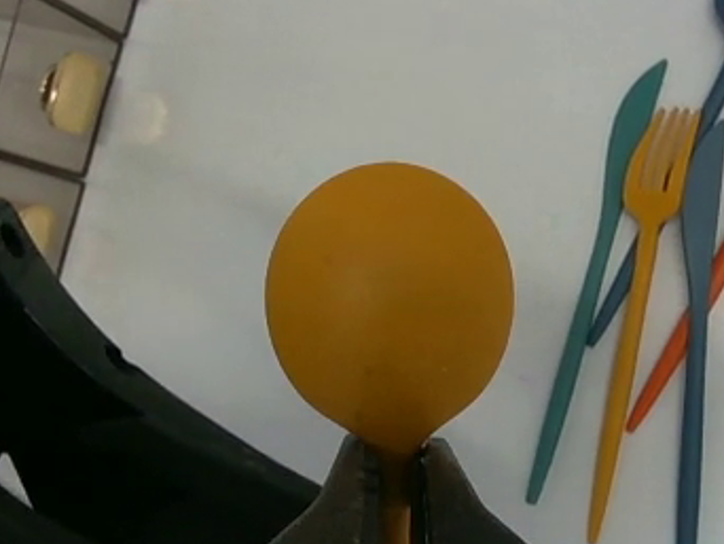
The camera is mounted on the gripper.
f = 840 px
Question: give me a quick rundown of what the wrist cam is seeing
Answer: The camera looks down on a white surface, with the dark jaws of a gripper closed around the handle of an orange-yellow spoon. More colourful cutlery lies in an overlapping pile on the right. Part of a drawer unit with pale round knobs shows in the top left.

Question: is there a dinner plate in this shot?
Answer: No, there's no dinner plate in view.

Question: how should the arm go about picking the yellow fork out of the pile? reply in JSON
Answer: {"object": "yellow fork", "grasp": "pinch across the handle", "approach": "from above", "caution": "lift slowly, other cutlery is touching or close by"}

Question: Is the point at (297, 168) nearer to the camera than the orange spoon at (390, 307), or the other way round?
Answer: orange spoon at (390, 307)

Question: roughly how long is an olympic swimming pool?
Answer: An Olympic swimming pool is 50 metres long.

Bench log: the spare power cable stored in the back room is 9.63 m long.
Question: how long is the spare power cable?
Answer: The spare power cable is 9.63 m long.

